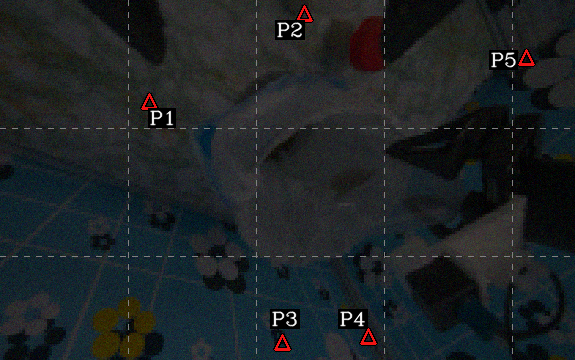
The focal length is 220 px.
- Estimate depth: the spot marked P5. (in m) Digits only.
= 0.635
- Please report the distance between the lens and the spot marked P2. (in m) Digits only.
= 0.418
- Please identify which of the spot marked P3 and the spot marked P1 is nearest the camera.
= spot marked P1
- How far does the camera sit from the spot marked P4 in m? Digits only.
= 0.604
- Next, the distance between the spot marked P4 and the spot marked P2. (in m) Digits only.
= 0.731
